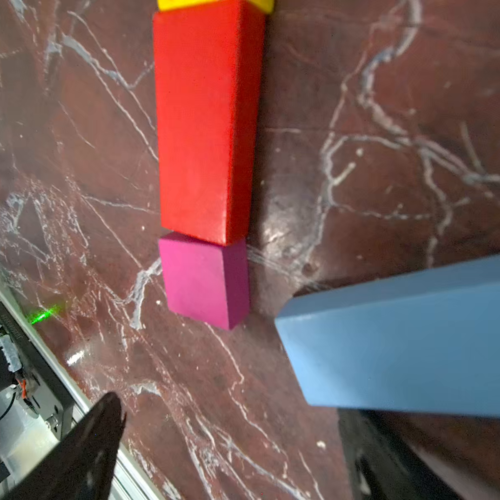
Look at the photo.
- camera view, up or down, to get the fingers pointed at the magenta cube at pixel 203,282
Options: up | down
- up
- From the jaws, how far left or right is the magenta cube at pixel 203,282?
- Left: 1.0 cm
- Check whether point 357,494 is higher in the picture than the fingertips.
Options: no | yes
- no
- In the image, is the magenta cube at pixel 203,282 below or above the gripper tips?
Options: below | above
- above
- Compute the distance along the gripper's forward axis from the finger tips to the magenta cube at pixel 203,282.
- 2.1 cm
